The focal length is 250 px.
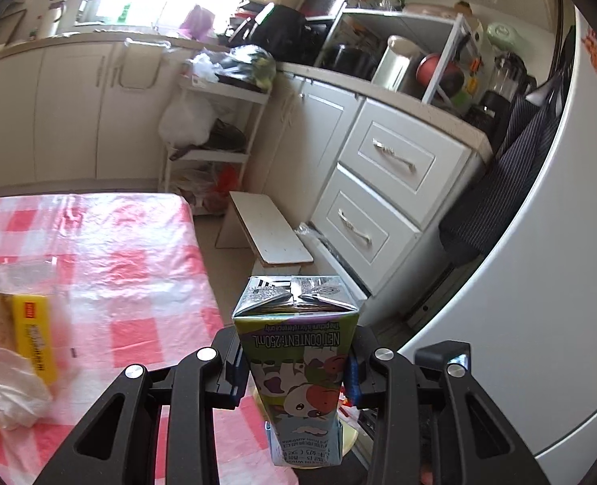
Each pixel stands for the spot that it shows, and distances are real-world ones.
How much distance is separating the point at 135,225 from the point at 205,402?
35.3cm

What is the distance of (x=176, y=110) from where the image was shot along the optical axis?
2.389 feet

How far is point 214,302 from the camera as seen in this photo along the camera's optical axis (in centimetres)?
28.0

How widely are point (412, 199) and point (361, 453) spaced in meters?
0.66

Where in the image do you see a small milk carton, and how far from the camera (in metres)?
[300, 357], 0.077 metres

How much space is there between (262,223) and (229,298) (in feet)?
0.92

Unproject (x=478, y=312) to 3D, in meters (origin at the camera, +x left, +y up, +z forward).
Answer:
(-0.271, -0.104, 0.290)

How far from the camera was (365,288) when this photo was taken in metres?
0.64

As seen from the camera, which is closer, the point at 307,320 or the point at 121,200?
the point at 307,320

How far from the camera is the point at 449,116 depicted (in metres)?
0.41

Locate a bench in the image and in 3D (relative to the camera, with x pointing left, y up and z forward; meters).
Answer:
(271, 229), at (0.084, 0.040, 0.774)

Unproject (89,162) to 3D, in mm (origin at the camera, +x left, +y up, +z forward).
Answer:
(957, 373, 790)

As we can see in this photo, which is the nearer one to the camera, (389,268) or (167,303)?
(167,303)

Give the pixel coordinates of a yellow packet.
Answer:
(36, 338)

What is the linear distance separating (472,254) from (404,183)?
0.23 meters

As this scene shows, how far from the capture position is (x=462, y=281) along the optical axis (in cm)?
85.4

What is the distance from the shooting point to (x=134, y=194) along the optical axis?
14.53 inches

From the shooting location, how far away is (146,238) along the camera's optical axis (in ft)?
1.02

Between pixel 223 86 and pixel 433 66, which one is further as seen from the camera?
pixel 223 86

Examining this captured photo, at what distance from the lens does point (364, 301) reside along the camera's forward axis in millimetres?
615
